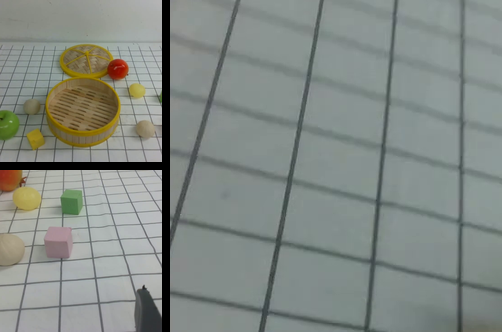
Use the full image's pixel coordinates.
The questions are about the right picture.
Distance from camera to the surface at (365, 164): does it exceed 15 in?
Yes.
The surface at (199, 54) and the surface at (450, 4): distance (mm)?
211
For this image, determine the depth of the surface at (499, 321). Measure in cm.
43.7
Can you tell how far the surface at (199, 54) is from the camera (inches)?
20.1
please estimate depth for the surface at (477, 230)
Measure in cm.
47.9
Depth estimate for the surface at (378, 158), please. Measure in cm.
49.6
